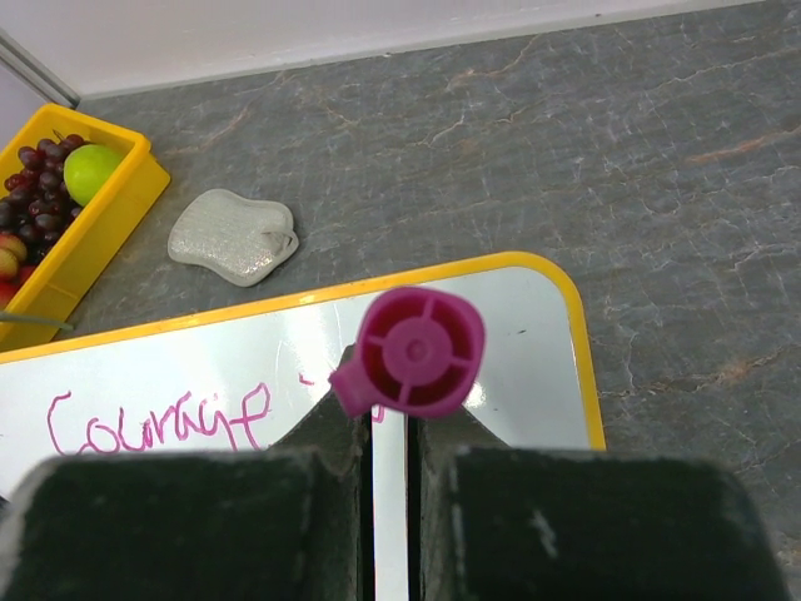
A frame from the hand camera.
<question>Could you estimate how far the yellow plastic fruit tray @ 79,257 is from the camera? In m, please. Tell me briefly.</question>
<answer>0.519m, roughly.</answer>
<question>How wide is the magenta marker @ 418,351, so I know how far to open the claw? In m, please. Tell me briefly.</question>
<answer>Best guess: 0.019m.</answer>
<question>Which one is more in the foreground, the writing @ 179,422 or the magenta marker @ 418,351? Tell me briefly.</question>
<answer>The magenta marker is nearer.</answer>
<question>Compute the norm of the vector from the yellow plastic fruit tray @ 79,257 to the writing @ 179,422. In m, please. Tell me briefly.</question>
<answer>They're about 0.383m apart.</answer>
